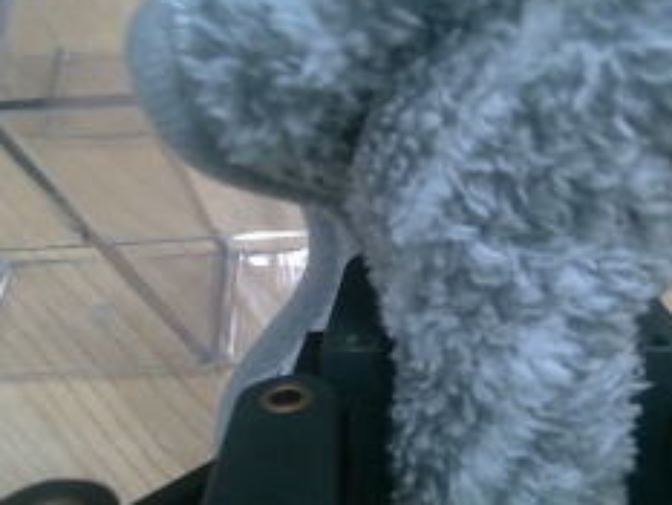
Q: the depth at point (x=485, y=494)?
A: The depth is 6.9 cm.
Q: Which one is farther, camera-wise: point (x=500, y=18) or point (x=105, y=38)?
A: Point (x=105, y=38).
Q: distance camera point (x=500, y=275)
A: 6.5 cm, roughly.
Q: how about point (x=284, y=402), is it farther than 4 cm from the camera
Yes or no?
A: Yes.
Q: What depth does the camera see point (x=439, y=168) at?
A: 6.7 cm from the camera.
